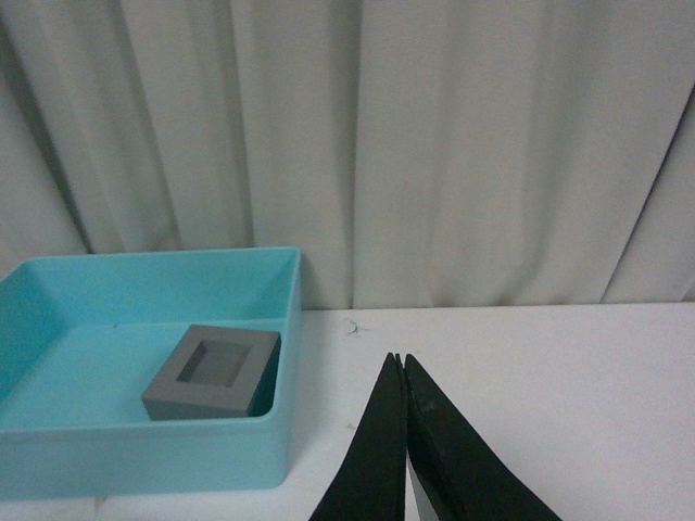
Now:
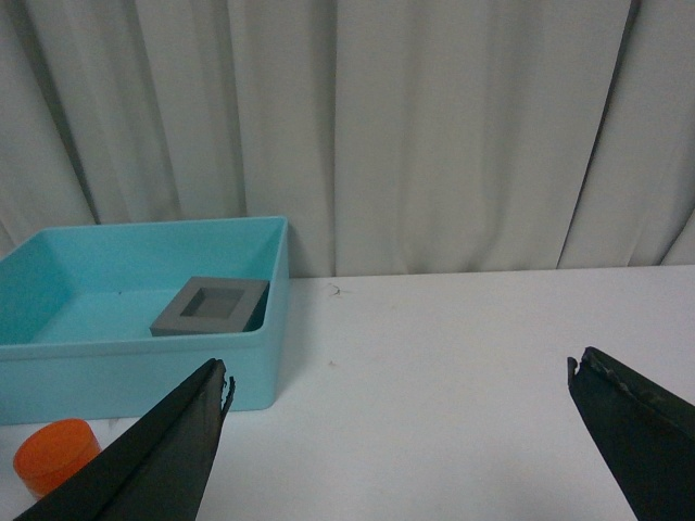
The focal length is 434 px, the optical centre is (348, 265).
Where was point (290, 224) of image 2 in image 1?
[303, 254]
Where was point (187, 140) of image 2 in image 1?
[185, 164]
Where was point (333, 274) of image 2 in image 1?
[350, 306]
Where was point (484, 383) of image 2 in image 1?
[528, 456]
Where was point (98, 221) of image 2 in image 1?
[88, 246]
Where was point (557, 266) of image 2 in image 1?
[601, 300]
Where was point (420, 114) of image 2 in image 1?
[457, 136]
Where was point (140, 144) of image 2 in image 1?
[132, 168]
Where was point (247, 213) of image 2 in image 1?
[254, 239]
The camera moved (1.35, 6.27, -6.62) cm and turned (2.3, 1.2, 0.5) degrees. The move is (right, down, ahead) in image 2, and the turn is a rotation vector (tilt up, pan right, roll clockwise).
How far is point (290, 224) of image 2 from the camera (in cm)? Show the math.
Match in image 1: (303, 254)
Lens distortion: small
Corrected for the turn = (303, 254) rotated by (-2.3, -1.2, -0.5) degrees = (294, 272)
Parallax in y = 272 - 224 = 48 px
Pixels from centre = 272 - 265 = 7 px
Depth = (focal length × move down - pixels from centre × move ahead) / parallax = (434 × 6.27 - 7 × (-6.62)) / 48 = (2721.18 - (-46.34)) / 48 = 2767.52 / 48 = 57.7 cm
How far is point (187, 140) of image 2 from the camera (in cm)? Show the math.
Match in image 1: (185, 164)
Lens distortion: small
Corrected for the turn = (185, 164) rotated by (-2.3, -1.2, -0.5) degrees = (175, 183)
Parallax in y = 183 - 140 = 43 px
Pixels from centre = 183 - 265 = -82 px
Depth = (focal length × move down - pixels from centre × move ahead) / parallax = (434 × 6.27 - (-82) × (-6.62)) / 43 = (2721.18 - 542.84) / 43 = 2178.34 / 43 = 50.7 cm
